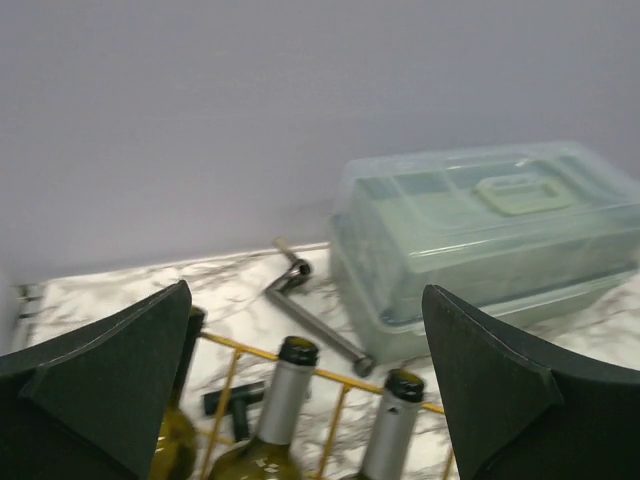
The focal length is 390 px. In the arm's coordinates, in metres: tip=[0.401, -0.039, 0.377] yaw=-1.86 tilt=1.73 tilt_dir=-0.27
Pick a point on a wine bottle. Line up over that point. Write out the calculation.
Wine bottle: at (387, 447)
Spot straight below the gripper: (285, 463)
Offset right in the image ≈ 0.066 m
Offset up in the image ≈ 0.006 m
Image right, in the arm's axes = (cos(yaw), sin(yaw)) = (cos(-1.86), sin(-1.86)) = (-0.285, -0.958)
Image up, in the arm's axes = (-sin(yaw), cos(yaw)) = (0.958, -0.285)
Move = offset right × image right + offset up × image up = 0.066 × (-0.285, -0.958) + 0.006 × (0.958, -0.285) = (-0.013, -0.065) m
New position = tip + move = (0.401, -0.039) + (-0.013, -0.065) = (0.388, -0.104) m
Length of the move = √((-0.013)² + (-0.065)²) = 0.066 m
Lined up to begin with (within 0.02 m)? 0.066 ≥ 0.02, so no
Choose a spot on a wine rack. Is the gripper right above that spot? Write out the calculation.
Wine rack: at (350, 384)
Spot straight below the gripper: (285, 463)
Offset right in the image ≈ 0.044 m
Offset up in the image ≈ 0.050 m
Image right, in the arm's axes = (cos(yaw), sin(yaw)) = (cos(-1.86), sin(-1.86)) = (-0.285, -0.958)
Image up, in the arm's axes = (-sin(yaw), cos(yaw)) = (0.958, -0.285)
Move = offset right × image right + offset up × image up = 0.044 × (-0.285, -0.958) + 0.050 × (0.958, -0.285) = (0.035, -0.056) m
New position = tip + move = (0.401, -0.039) + (0.035, -0.056) = (0.436, -0.095) m
Length of the move = √(0.035² + (-0.056)²) = 0.066 m
Lined up (within 0.02 m)? 0.066 ≥ 0.02, so no
